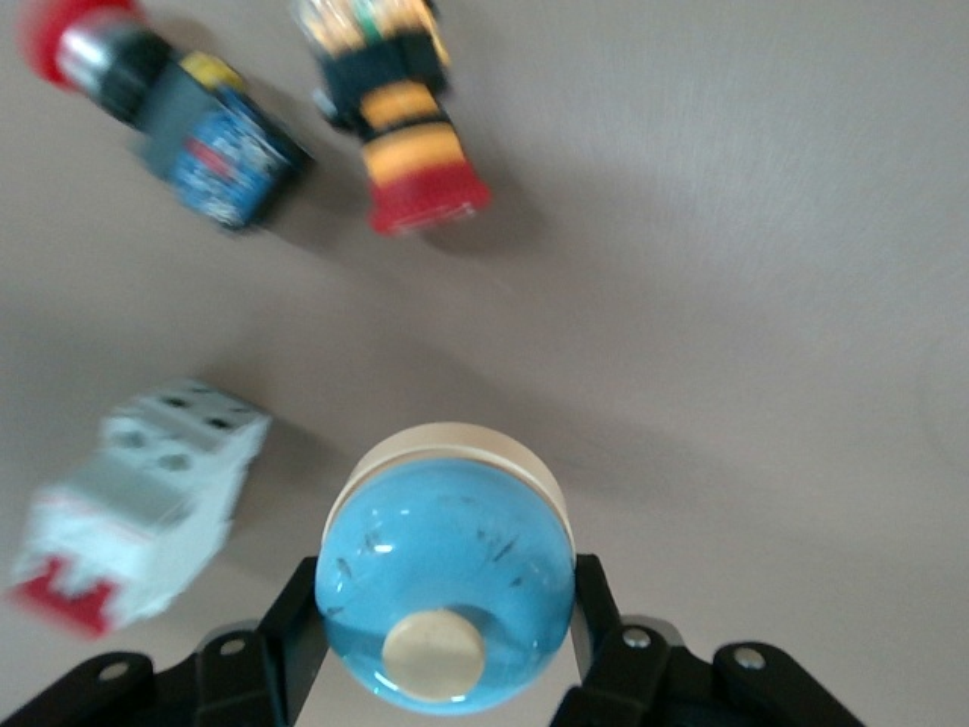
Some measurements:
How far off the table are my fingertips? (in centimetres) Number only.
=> 6.8
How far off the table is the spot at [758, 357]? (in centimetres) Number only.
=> 0.0
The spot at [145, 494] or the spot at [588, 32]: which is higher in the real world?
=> spot at [145, 494]
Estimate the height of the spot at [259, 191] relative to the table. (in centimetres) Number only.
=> 2.6
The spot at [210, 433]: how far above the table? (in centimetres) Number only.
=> 3.0
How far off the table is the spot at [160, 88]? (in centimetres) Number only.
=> 2.7
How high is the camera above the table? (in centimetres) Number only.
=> 20.3
